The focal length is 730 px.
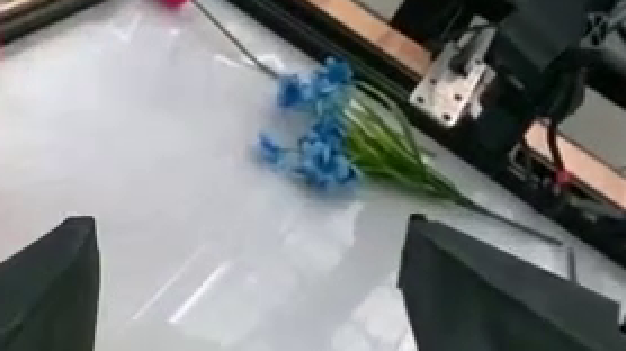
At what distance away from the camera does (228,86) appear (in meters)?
0.657

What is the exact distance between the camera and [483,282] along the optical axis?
8.9cm

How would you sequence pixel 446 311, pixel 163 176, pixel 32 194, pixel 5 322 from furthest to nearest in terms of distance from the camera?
pixel 163 176 > pixel 32 194 > pixel 446 311 > pixel 5 322

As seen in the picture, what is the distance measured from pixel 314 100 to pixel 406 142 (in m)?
0.091

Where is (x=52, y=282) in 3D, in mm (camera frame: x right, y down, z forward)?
(-29, 12, 79)

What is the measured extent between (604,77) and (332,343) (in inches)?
26.69

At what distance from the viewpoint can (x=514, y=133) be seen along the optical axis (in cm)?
74.8

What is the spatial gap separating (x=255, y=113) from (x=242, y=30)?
13.0 centimetres

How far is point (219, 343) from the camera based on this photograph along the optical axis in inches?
18.03

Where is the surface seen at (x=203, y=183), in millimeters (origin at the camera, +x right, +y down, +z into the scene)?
(-84, 6, 551)

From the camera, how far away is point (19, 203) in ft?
1.487

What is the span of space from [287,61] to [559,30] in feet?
0.809

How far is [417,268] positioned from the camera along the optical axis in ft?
0.351

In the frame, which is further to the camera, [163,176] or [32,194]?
[163,176]

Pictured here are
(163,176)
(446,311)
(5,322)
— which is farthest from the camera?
(163,176)

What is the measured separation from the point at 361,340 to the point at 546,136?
1.317 ft

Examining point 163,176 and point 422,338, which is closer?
point 422,338

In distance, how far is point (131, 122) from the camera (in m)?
0.560

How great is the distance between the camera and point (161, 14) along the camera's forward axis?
0.687 meters

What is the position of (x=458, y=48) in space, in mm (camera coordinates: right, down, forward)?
(168, -153, 899)

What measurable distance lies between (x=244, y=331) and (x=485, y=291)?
15.76 inches

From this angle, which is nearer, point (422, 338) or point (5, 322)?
point (5, 322)

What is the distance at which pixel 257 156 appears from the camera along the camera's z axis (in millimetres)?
605
